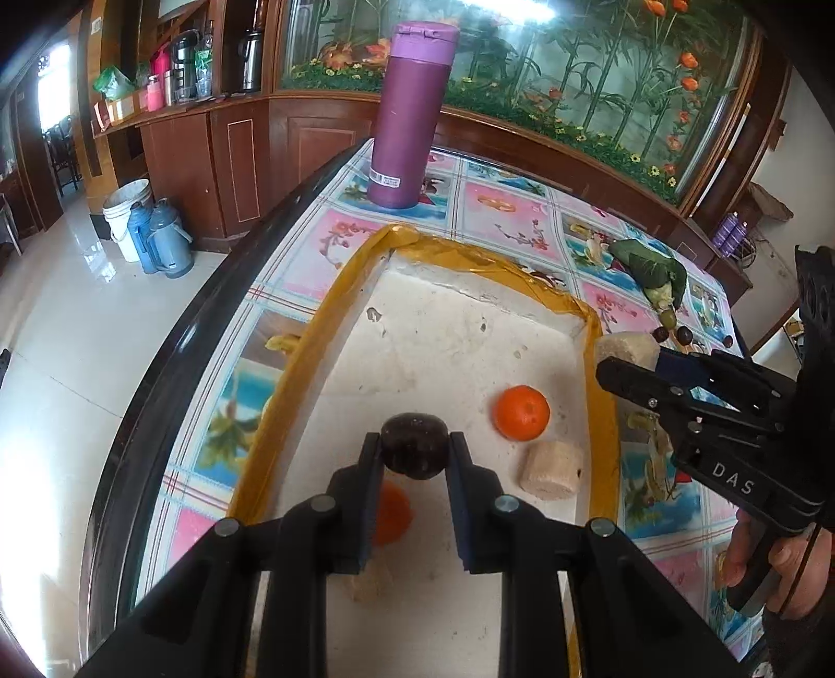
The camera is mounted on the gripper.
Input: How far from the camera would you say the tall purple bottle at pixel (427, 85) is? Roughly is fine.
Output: 22cm
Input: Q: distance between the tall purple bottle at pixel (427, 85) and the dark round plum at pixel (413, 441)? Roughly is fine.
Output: 31cm
